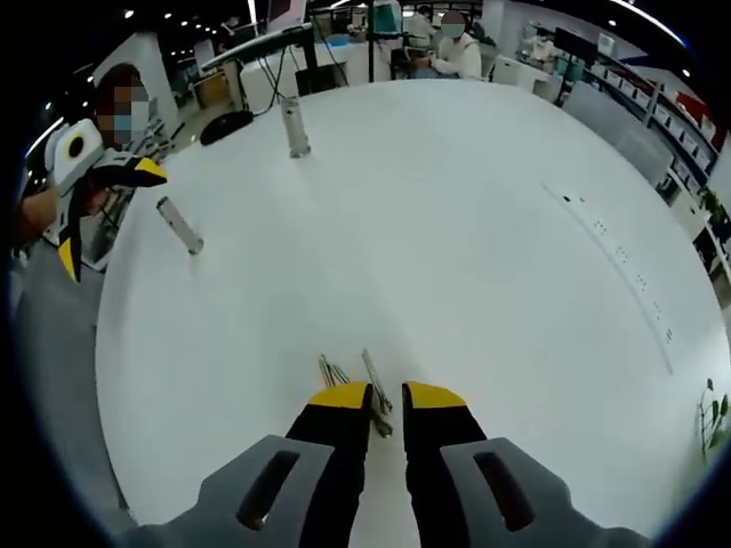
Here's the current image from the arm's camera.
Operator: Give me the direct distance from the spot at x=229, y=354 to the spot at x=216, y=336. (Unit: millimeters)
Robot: roughly 19 mm
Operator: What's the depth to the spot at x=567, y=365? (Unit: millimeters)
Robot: roughly 123 mm
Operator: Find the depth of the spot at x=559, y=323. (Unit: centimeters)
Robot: roughly 13.9 cm
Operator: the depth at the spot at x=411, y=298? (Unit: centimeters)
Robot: roughly 15.4 cm
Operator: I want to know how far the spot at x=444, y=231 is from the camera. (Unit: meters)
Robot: roughly 0.182 m
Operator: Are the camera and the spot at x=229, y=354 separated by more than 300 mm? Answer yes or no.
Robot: no
